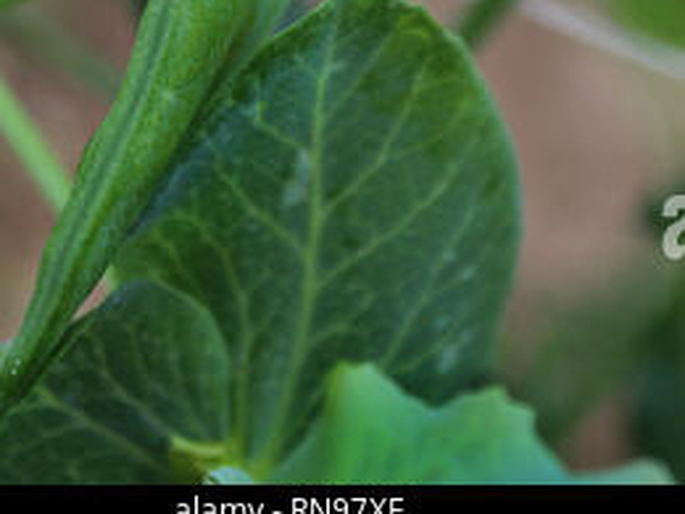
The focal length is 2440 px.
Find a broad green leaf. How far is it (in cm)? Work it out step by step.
Pixel: (341, 214)
Opposite edges: (256, 467), (414, 9)
Size in the image = sqrt((414 - 256)^2 + (467 - 9)^2) = 484 px
Actual size: about 3.7 cm
Depth = focal length * actual size / size in the image = 2440 * 3.7 / 484 = 18.7 cm
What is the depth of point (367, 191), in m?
0.19
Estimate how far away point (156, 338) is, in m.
0.18
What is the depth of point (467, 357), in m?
0.20
